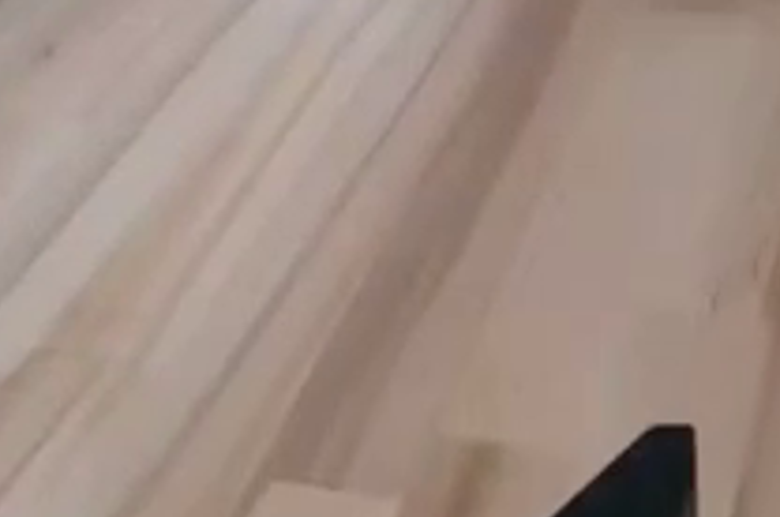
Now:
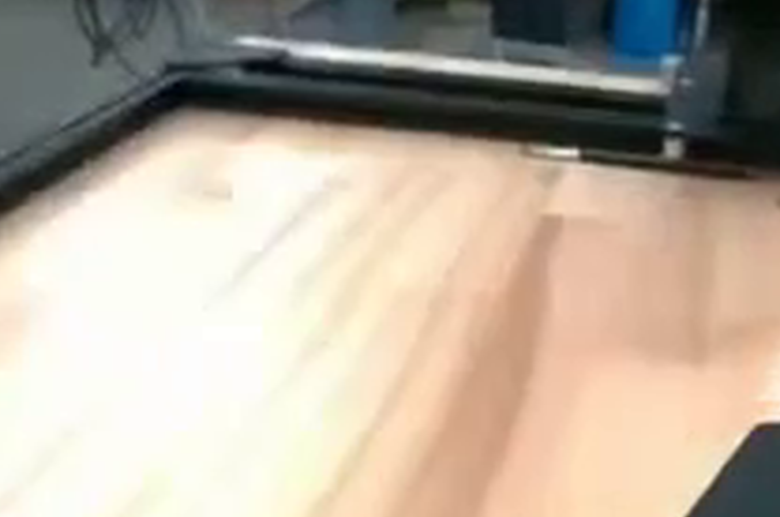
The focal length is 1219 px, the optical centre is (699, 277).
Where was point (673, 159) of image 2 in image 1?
out of view
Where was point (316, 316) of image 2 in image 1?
out of view
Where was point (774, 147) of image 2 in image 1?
out of view
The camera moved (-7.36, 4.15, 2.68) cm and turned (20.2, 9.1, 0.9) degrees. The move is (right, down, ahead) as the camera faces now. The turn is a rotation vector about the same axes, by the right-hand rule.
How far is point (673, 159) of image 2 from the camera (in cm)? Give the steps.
In image 1: out of view, so can't triangulate
Estimated depth ≈ 75.1 cm
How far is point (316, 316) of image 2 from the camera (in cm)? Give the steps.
In image 1: out of view, so can't triangulate
Estimated depth ≈ 51.6 cm
